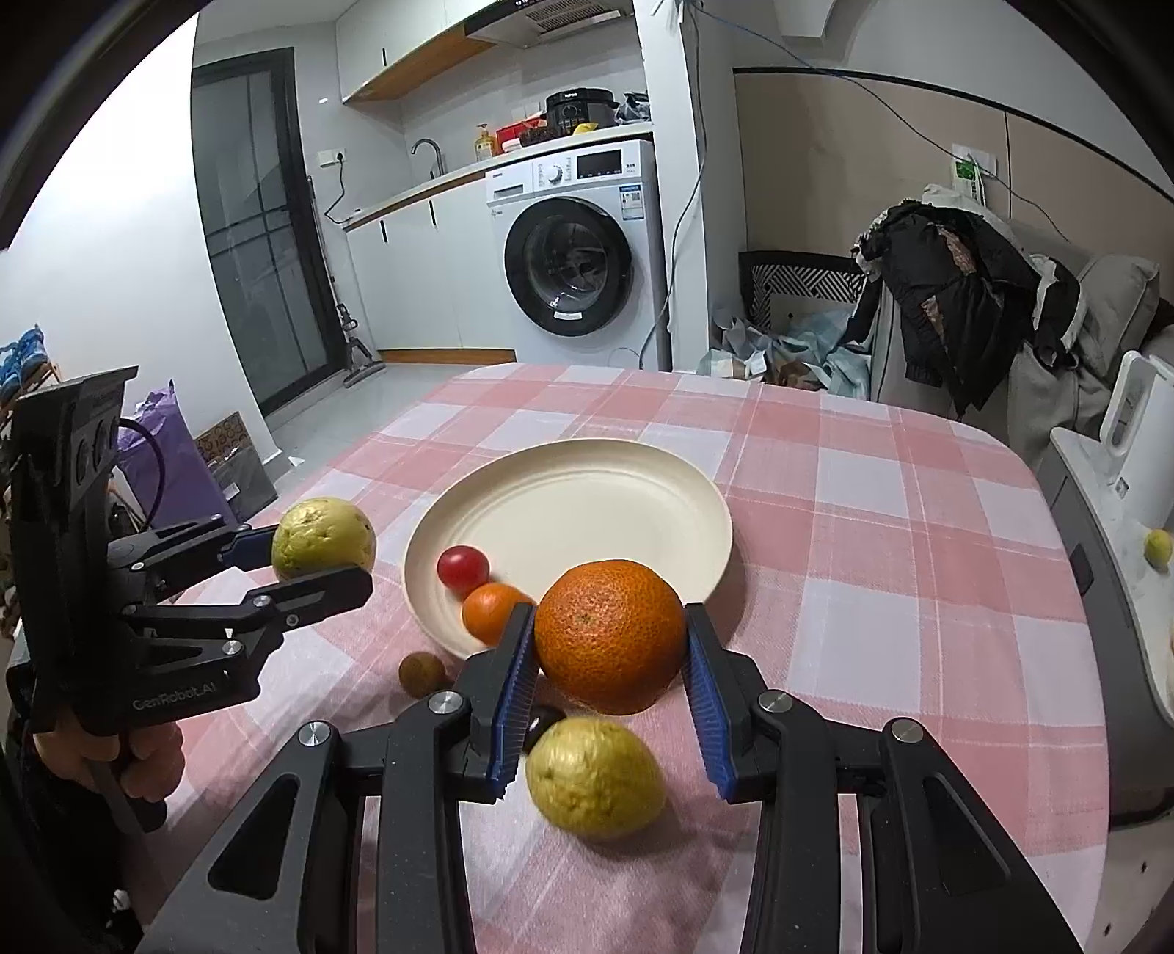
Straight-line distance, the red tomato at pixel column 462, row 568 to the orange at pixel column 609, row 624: 17.0 cm.
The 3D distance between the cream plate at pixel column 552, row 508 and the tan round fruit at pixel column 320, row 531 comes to 17.7 cm.
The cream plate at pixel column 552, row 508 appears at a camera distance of 31.8 cm.
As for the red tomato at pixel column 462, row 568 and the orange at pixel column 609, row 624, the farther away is the red tomato.
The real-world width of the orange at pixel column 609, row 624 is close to 3.9 cm.
